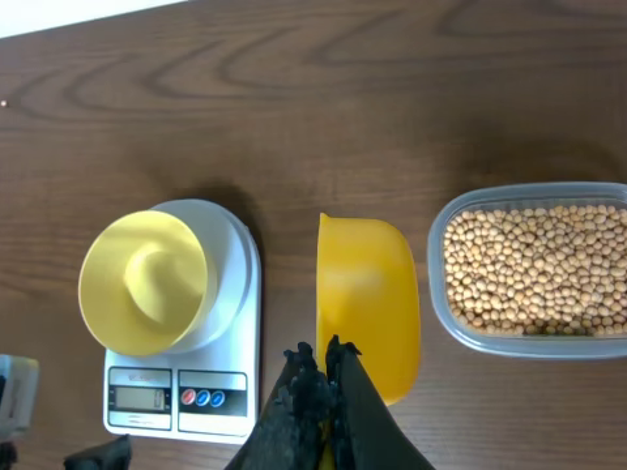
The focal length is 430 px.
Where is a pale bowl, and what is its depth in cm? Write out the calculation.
Location: (144, 282)
Opposite edges: (102, 232), (184, 335)
Size in the image = sqrt((184 - 102)^2 + (335 - 232)^2) = 132 px
Actual size ≈ 11.4 cm
Depth = focal length * actual size / size in the image = 430 * 11.4 / 132 = 37.1 cm
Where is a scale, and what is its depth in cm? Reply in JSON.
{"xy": [238, 320], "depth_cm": 38.2}
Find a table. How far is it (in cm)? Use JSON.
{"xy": [26, 156], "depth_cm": 51.3}
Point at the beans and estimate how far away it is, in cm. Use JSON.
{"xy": [545, 266], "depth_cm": 30.7}
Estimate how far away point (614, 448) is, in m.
0.32
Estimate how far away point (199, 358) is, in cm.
38.4
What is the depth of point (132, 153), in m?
0.48
